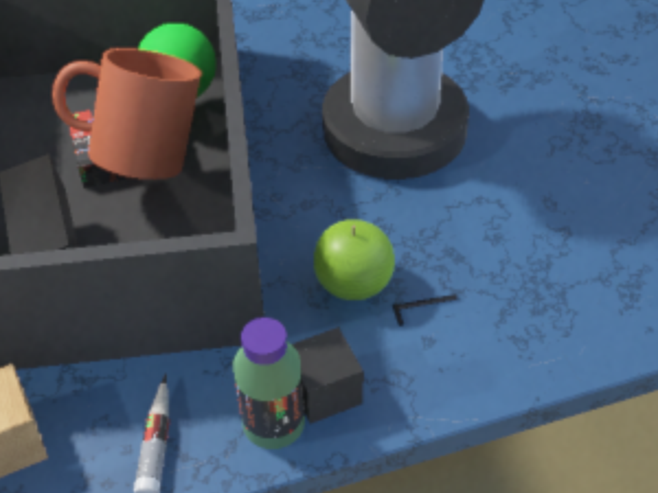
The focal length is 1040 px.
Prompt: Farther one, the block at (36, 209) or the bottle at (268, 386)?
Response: block

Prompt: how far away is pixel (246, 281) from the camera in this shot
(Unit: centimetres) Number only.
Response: 77.0

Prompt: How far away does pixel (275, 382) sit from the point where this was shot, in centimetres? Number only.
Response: 70.7

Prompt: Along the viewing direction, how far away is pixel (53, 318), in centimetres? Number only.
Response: 77.5

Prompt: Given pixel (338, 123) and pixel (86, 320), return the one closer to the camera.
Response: pixel (86, 320)

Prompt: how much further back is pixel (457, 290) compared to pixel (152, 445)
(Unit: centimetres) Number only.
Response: 11.3

